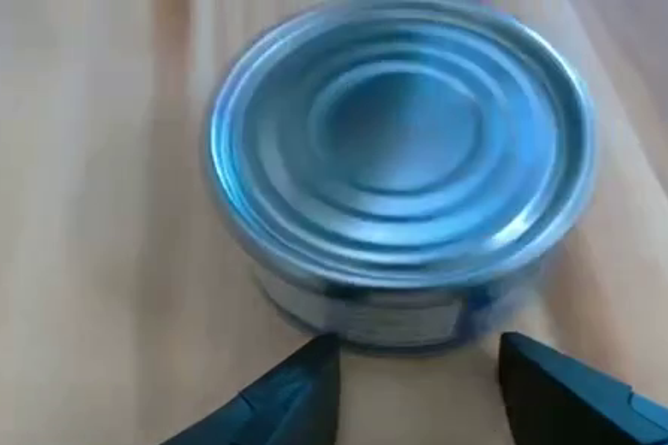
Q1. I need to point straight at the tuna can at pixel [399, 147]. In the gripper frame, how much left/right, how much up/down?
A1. Left 0.007 m / up 0.044 m.

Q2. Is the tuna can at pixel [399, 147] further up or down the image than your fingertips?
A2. Up.

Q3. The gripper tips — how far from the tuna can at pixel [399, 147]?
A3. 0.045 m.

